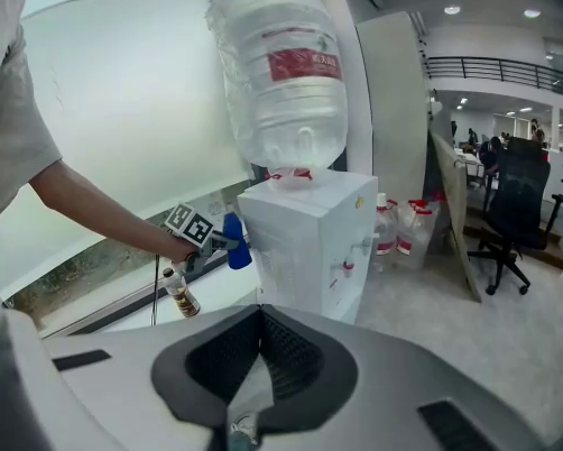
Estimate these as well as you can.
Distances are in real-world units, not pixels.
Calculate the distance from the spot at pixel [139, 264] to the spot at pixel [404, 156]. 1.996 m
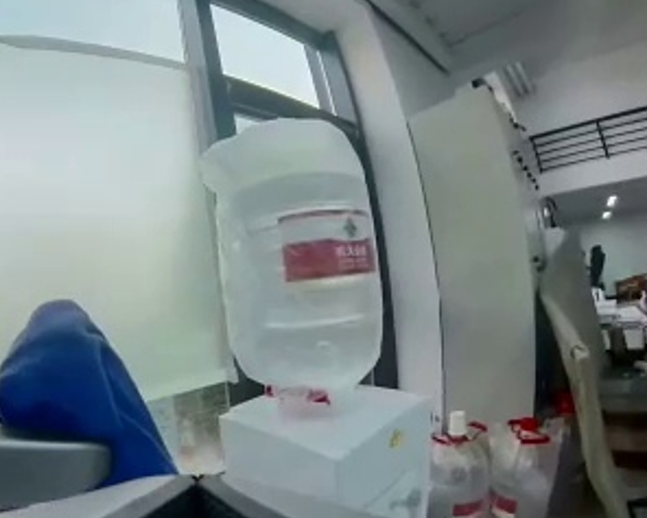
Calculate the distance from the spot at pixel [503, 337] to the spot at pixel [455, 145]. 0.863 m
